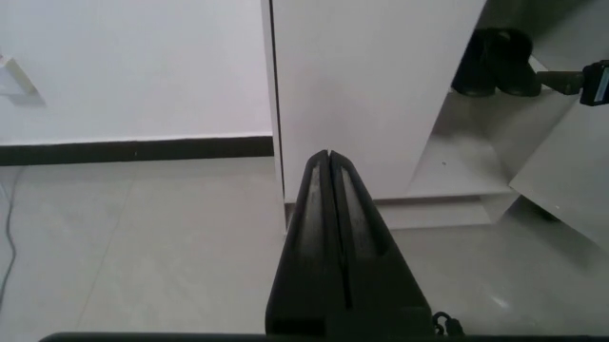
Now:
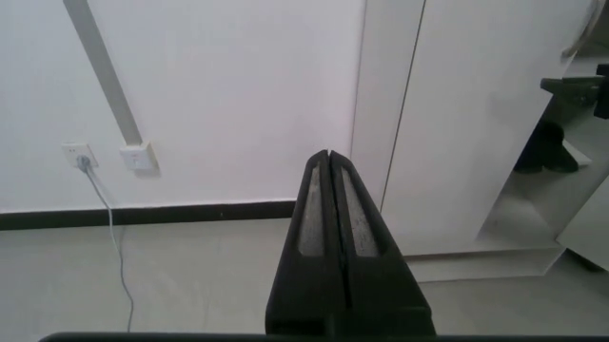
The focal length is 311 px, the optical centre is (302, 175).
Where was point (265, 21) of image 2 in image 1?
out of view
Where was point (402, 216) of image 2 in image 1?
[311, 150]
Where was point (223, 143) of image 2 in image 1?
[109, 63]
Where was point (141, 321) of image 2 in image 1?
[24, 272]
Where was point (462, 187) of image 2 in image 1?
[383, 112]
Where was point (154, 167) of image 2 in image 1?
[28, 93]
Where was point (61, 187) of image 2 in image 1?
out of view
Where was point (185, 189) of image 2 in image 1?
[79, 122]
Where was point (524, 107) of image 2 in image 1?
out of view
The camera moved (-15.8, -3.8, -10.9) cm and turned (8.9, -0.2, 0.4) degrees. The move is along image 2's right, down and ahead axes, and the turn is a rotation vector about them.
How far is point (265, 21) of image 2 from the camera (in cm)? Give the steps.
Match in image 1: out of view, so can't triangulate
Estimated depth ≈ 52.5 cm
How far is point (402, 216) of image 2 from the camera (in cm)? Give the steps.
Match in image 1: (311, 150)
Lens distortion: small
With the camera's turn undone = (311, 150) rotated by (-8.9, 0.2, -0.4) degrees = (312, 198)
Disparity in x = 312 − 402 = -90 px
Pixels from centre = 312 − 302 = 10 px
Depth = (focal length × move right − pixels from centre × move ahead) ÷ disparity = (311 × (-15.8) − 10 × (-10.9)) ÷ (-90) = (-4913.8 − (-109)) ÷ (-90) = -4804.8 ÷ (-90) = 53.4 cm
